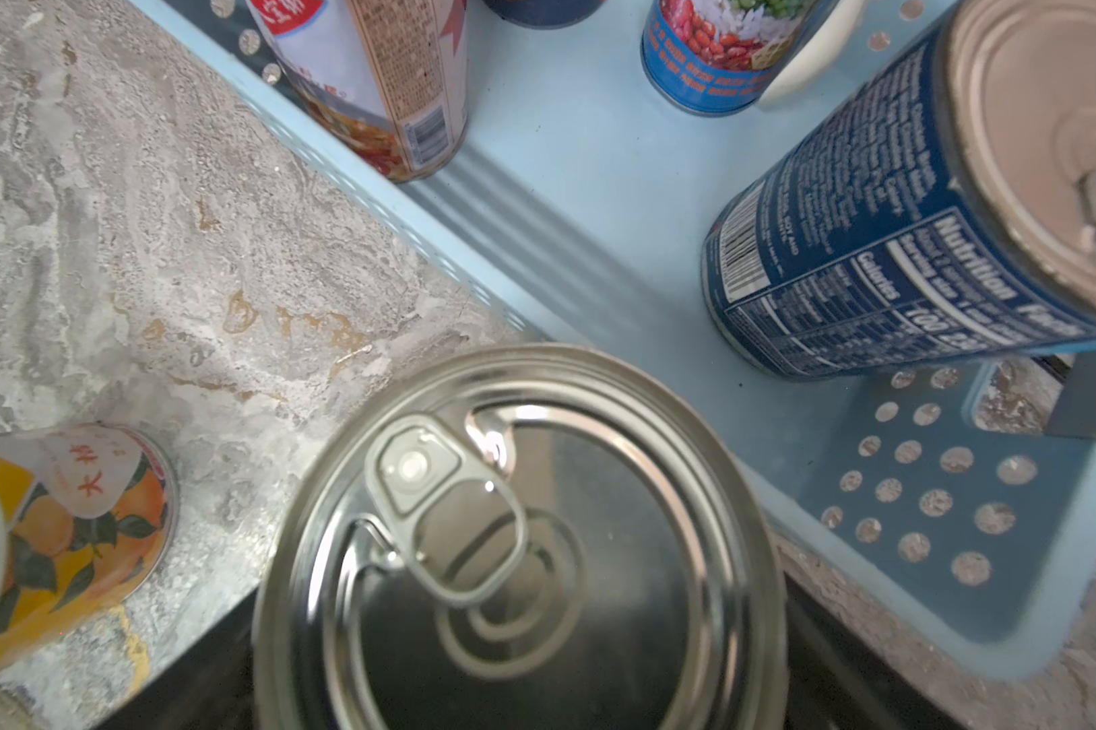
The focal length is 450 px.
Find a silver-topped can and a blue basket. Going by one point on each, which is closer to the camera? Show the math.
Silver-topped can: pixel (980, 217), depth ≈ 9.2 cm
Blue basket: pixel (566, 178), depth ≈ 20.6 cm
Depths: 9.2 < 20.6
Answer: silver-topped can
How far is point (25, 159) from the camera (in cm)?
19.4
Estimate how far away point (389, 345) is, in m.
0.19
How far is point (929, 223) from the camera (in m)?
0.10
